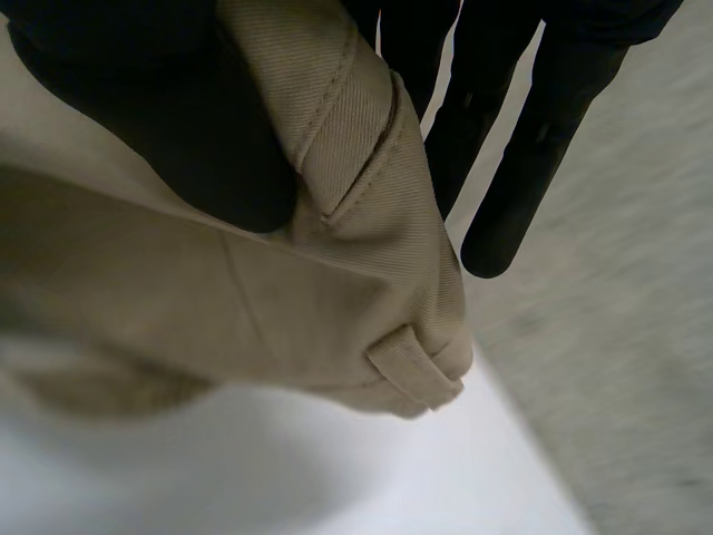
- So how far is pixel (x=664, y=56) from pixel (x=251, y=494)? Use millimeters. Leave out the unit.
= 578
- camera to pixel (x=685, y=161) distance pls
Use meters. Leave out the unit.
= 0.447
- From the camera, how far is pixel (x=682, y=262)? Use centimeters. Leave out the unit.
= 43.5
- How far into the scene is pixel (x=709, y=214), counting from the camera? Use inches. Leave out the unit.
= 16.9
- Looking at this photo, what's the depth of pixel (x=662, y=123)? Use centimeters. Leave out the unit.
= 46.5
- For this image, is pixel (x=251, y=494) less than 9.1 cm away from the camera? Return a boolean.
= False
